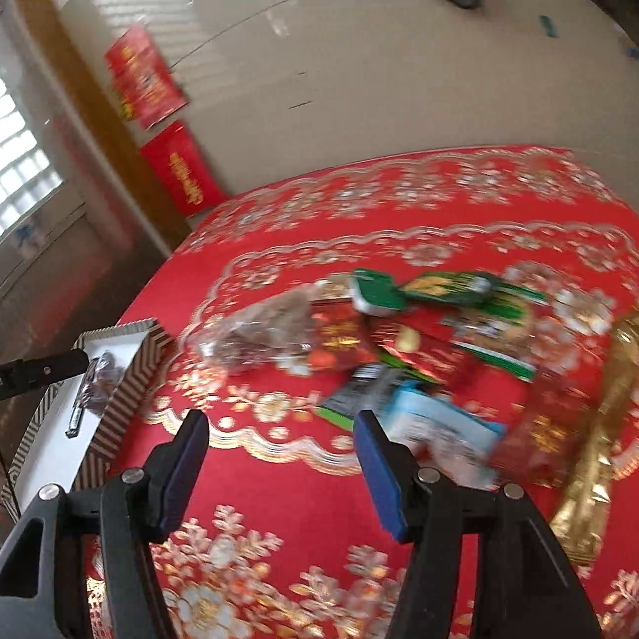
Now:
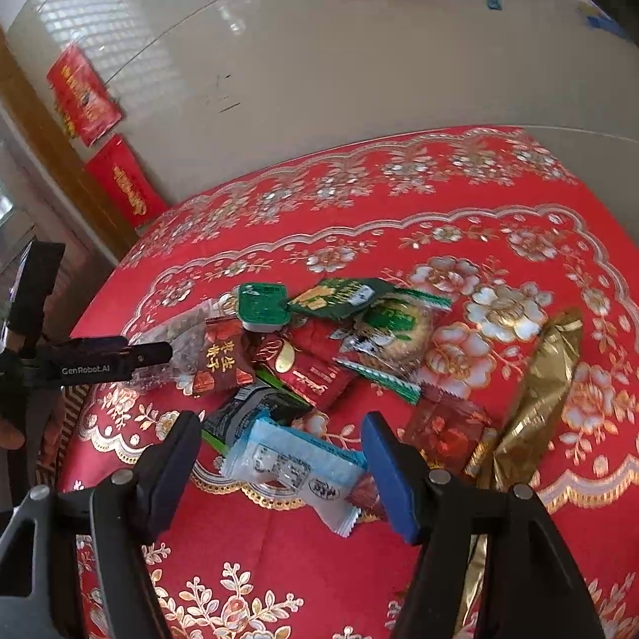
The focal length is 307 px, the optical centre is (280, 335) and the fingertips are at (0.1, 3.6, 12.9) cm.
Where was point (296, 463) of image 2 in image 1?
[448, 431]
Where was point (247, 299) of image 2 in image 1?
[363, 283]
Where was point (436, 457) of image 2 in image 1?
[550, 425]
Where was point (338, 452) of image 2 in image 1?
[481, 422]
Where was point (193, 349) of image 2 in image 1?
[300, 329]
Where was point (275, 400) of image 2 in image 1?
[407, 377]
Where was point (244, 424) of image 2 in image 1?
[380, 400]
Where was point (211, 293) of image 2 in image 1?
[302, 278]
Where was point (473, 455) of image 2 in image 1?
[578, 423]
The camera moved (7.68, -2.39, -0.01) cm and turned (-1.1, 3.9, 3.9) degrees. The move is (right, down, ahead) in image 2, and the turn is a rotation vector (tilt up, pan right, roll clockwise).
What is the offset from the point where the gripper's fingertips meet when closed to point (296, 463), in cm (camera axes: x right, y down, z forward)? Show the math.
In image 1: (448, 431)
Lens distortion: too large to triangulate
Depth ≈ 15.2 cm
Right of the camera ≈ 0.8 cm
Down from the camera ≈ 6.8 cm
From the fingertips = (right, down, depth) − fingertips = (0.8, 6.8, 15.2) − (0.1, 3.6, 12.9) = (0.7, 3.2, 2.3) cm
Between the fingers? no
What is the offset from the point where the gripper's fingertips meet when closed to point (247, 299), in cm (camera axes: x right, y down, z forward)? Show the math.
In image 1: (363, 283)
Lens distortion: small
Without the rotation = (363, 283) rotated by (1.1, -3.9, -3.9) degrees = (337, 273)
Parallax in x = 337 − 247 = 90 px
Pixels from centre = 337 − 280 = 57 px
Depth = (focal length × move right − pixels from centre × move ahead) ÷ parallax = (307 × 7.68 − 57 × (-0.01)) ÷ 90 = (2357.76 − (-0.57)) ÷ 90 = 2358.33 ÷ 90 = 26.2 cm
Right of the camera = (x − centre x) × depth ÷ focal length = (247 − 280) × 26.2 ÷ 307 = -2.8 cm
Down from the camera = (y − centre y) × depth ÷ focal length = (299 − 335) × 26.2 ÷ 307 = -3.1 cm
From the fingertips = (right, down, depth) − fingertips = (-2.8, -3.1, 26.2) − (0.1, 3.6, 12.9) = (-2.9, -6.7, 13.3) cm
Between the fingers? no
